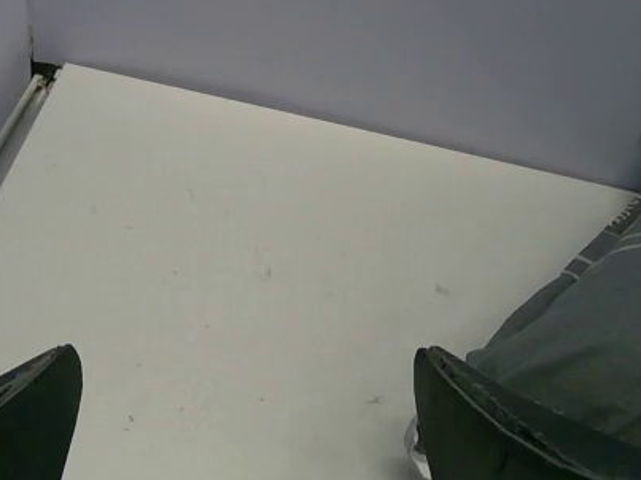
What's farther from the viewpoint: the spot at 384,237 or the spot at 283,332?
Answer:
The spot at 384,237 is the farther one.
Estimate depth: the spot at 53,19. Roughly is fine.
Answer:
75 cm from the camera.
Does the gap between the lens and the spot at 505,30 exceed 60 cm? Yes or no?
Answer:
Yes
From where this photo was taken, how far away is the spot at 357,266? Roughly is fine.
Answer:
I'd say 67 cm.
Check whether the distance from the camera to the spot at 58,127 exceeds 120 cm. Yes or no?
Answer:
No
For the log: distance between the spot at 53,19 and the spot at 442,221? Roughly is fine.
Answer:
Estimated: 54 cm.
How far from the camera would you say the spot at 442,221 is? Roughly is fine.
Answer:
Estimated at 76 cm.
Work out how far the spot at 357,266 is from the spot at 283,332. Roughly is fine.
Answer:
That's roughly 13 cm.
